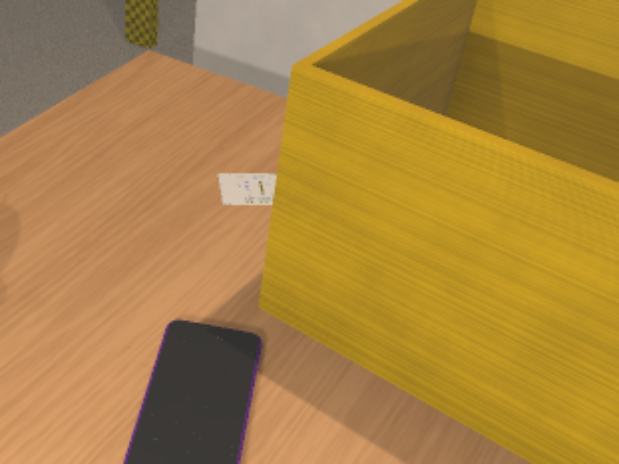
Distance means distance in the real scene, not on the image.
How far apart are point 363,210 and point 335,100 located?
8.0 centimetres

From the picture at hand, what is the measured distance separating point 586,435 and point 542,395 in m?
0.035

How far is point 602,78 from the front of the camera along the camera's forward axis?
790 mm

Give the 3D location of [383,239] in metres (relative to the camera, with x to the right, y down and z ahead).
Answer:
(0.048, 0.006, 0.613)

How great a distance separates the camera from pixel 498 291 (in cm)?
58.1

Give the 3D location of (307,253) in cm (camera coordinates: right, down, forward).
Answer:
(-0.4, 1.7, 65.9)

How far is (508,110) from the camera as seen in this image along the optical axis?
84.8cm

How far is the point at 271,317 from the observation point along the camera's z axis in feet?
2.330

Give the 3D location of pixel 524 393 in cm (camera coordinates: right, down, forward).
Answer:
(13.9, 10.8, 60.8)

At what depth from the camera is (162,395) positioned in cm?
61.5

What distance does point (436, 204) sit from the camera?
0.576m

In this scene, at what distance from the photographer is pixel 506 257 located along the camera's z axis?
56.7 centimetres

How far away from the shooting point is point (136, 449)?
22.58 inches

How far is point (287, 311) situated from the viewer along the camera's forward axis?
27.56 inches
